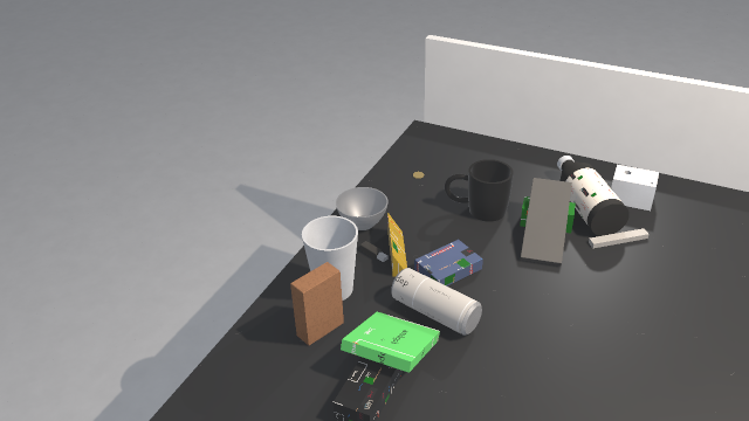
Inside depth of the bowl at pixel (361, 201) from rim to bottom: 1.8 inches
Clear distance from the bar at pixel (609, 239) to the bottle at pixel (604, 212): 0.3 inches
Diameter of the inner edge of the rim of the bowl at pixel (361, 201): 3.4 inches
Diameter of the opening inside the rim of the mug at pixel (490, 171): 2.7 inches
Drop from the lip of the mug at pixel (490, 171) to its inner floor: 3.2 inches
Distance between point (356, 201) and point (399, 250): 6.0 inches
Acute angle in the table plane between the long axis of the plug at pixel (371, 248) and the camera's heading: 45 deg
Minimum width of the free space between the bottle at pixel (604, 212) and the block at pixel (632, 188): 0.5 inches
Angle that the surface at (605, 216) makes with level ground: 90 deg
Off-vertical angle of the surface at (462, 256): 90 deg
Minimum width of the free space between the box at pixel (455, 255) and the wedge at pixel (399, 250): 0.4 inches
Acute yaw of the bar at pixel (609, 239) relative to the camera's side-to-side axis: 14 deg
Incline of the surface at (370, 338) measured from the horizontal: 23 deg
